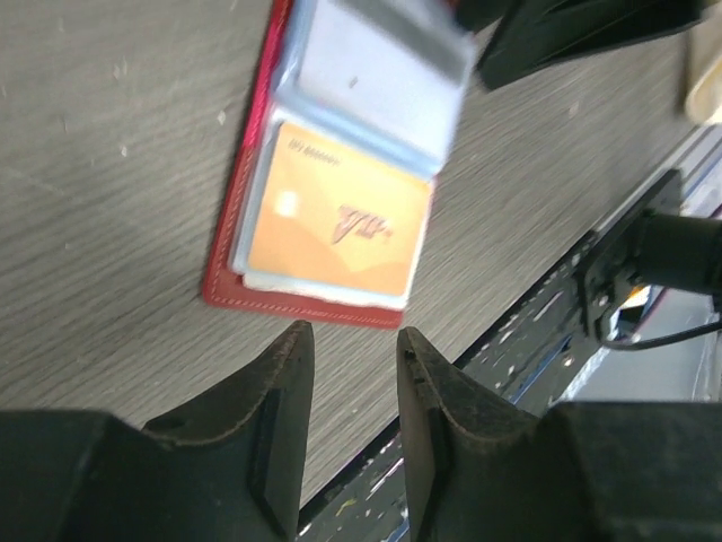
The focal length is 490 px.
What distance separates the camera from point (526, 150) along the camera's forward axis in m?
0.29

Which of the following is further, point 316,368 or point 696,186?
point 696,186

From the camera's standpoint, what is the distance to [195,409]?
0.08 m

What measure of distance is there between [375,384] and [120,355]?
0.12m

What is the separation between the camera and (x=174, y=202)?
0.528 ft

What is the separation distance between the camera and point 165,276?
0.538 feet

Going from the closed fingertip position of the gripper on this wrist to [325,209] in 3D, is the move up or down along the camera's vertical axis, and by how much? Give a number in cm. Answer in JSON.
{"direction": "up", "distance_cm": 4.3}

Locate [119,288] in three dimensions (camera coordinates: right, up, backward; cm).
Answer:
(-7.7, -0.6, -15.5)

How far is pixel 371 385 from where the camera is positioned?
0.799ft

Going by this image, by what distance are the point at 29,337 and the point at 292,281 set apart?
8.6 cm

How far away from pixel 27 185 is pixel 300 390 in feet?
0.31

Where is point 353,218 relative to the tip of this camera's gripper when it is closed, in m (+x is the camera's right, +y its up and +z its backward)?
(-0.001, 0.040, -0.052)

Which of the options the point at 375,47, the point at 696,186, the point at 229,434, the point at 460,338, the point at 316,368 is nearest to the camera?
the point at 229,434

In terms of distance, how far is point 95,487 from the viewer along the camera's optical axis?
3.4cm

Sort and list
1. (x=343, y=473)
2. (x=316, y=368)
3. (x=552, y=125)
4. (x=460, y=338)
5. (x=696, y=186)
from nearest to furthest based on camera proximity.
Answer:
(x=316, y=368)
(x=343, y=473)
(x=460, y=338)
(x=552, y=125)
(x=696, y=186)

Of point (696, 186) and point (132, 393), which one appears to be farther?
point (696, 186)

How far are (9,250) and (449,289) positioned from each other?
0.20 m

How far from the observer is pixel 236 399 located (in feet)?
0.28

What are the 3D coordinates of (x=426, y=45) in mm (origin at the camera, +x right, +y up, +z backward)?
(28, 95, -206)

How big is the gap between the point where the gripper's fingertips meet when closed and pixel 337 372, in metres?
0.08

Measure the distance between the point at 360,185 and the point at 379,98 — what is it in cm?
3.5

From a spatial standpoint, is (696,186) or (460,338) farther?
(696,186)

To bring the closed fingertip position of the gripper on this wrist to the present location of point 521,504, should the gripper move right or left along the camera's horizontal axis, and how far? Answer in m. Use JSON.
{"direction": "right", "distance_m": 0.017}

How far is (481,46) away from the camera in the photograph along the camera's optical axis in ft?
0.80

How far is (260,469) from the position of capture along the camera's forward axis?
7.0cm

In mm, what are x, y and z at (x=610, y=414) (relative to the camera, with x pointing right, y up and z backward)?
(18, -10, -34)

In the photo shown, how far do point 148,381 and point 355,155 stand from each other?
0.11m
